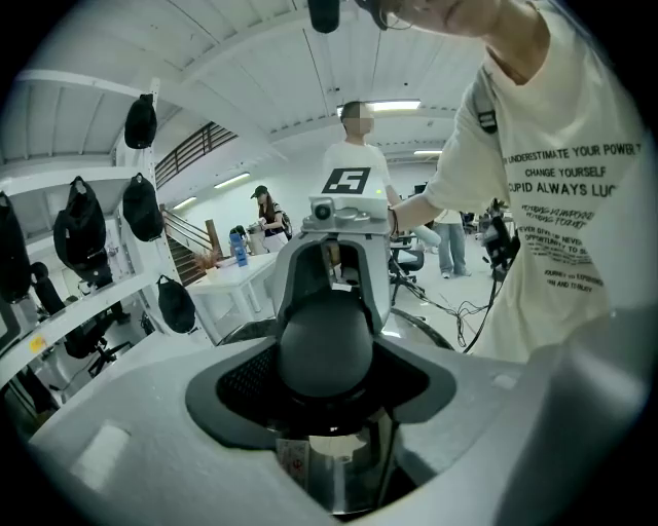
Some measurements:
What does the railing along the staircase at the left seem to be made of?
Brown wood, by the look of it

Depth of pixel [191, 292] from the viewer?
3.5 ft

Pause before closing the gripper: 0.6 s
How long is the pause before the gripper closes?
The pause before the gripper closes is 0.6 seconds.

dist pixel [324, 124] to the spot located at [202, 269]?
10.1 ft

Checking: how far is pixel [256, 299] from my camera right now?
6.3 ft

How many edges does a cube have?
A cube has 12 edges.

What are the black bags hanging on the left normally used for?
They are normally used for carrying belongings.

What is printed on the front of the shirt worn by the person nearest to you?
It has several lines of dark lettering, including the words "CHANGE YOURSELF".

